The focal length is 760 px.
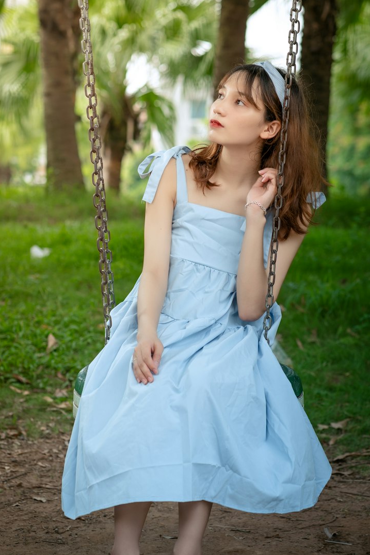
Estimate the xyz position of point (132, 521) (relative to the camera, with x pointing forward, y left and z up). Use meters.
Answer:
(2.17, 0.15, -0.69)

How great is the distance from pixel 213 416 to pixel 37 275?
4041mm

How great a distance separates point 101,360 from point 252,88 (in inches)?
40.3

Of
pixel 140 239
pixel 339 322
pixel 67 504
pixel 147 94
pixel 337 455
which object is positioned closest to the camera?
pixel 67 504

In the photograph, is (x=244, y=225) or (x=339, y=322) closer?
(x=244, y=225)

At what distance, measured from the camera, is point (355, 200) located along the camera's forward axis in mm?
9734

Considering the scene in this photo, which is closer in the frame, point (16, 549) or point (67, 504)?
point (67, 504)

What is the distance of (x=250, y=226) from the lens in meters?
2.44

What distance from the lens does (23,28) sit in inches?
584

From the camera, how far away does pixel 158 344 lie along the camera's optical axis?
2.26 meters

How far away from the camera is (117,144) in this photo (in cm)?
1400

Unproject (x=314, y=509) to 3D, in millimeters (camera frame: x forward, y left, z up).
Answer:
(3355, -564, -1010)

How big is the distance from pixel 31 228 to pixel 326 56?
3697 millimetres

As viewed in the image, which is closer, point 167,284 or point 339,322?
point 167,284

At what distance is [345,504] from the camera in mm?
3386

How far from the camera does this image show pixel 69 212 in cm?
827

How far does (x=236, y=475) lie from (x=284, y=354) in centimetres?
218

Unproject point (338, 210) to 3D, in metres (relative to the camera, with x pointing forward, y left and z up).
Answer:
(9.09, -1.83, 0.80)

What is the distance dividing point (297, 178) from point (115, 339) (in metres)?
0.84

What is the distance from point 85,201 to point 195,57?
6.70 m

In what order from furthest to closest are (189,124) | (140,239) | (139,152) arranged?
(189,124) → (139,152) → (140,239)

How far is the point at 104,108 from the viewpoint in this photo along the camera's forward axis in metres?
13.8

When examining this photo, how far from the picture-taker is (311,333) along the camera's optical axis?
527cm
